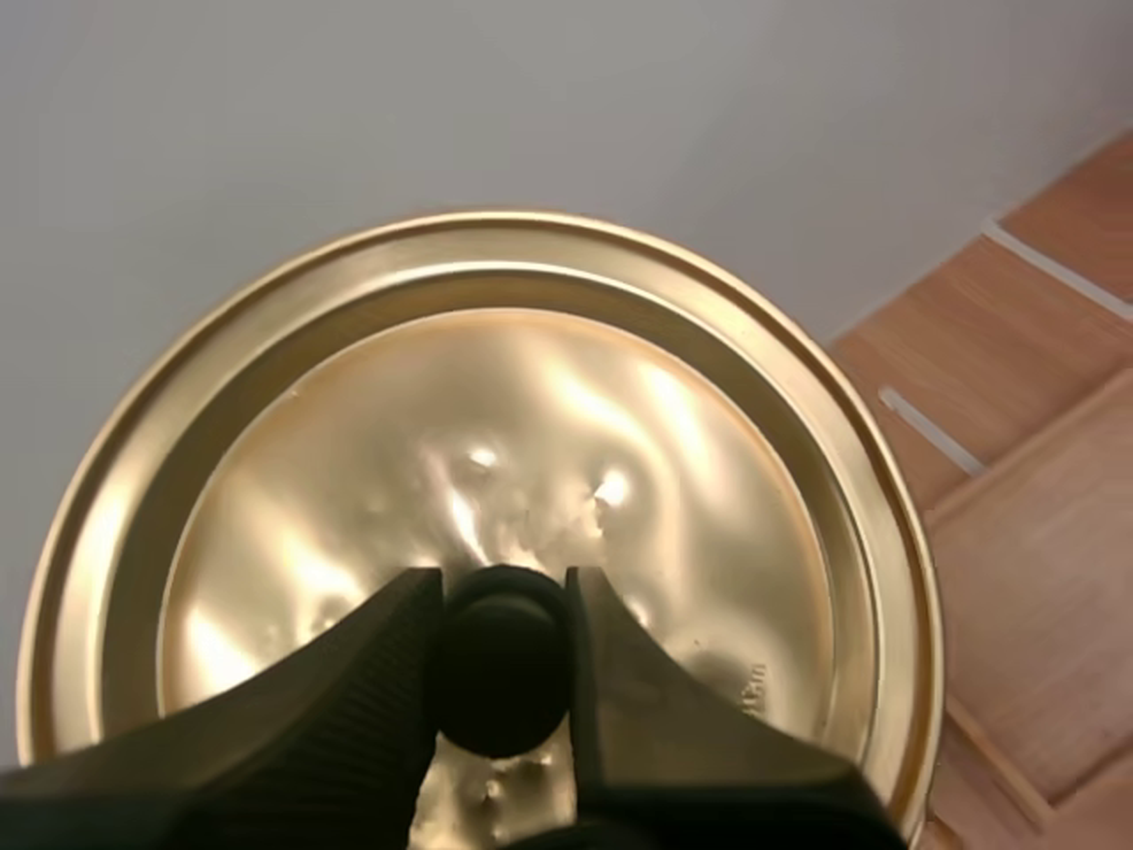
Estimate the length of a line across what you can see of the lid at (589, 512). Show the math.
Actual size: about 17.1 cm
Edge pixels: (79, 469), (922, 540)
Size in pixels = sqrt((922 - 79)^2 + (540 - 469)^2) = 846 px
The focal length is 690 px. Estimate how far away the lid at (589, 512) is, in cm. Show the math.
Depth = focal length * actual size / size in pixels = 690 * 17.1 / 846 = 13.9 cm
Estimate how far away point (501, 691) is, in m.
0.11
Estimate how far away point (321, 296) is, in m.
0.15
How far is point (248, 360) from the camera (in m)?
0.15
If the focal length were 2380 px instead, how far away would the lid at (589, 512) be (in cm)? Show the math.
Depth = focal length * actual size / size in pixels = 2380 * 17.1 / 846 = 48.1 cm
